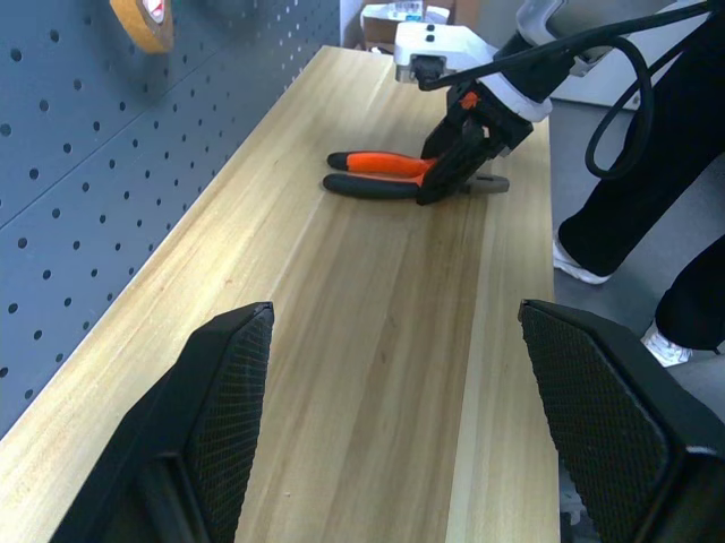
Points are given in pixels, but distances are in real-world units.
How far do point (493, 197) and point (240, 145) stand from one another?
23.6 centimetres

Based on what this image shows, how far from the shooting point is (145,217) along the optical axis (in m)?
0.311

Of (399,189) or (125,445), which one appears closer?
(125,445)

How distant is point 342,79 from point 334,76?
0.012m

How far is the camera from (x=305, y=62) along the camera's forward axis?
0.520 m

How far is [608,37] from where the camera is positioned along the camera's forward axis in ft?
0.843

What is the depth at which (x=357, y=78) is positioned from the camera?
1.682 feet

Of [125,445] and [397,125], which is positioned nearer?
[125,445]

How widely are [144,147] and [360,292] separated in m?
0.173

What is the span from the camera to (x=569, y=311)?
0.089 m

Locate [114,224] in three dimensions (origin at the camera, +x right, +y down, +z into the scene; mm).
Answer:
(-157, -32, 283)

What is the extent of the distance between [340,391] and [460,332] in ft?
0.293

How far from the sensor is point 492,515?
0.223 meters

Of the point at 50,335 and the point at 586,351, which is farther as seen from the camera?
the point at 50,335

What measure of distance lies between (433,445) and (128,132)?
0.260 m

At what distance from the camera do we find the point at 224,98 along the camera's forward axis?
37.3 centimetres

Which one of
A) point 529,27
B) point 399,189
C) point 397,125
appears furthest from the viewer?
point 397,125

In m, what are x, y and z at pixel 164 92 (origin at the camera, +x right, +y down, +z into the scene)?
(-0.131, -0.122, 0.296)

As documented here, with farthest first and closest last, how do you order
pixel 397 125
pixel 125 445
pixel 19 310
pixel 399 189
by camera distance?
pixel 397 125 > pixel 399 189 > pixel 19 310 > pixel 125 445

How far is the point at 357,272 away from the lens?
326 mm

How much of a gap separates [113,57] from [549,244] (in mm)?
323

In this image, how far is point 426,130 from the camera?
1.480ft

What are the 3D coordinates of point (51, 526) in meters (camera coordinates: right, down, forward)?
(-0.150, 0.122, 0.214)
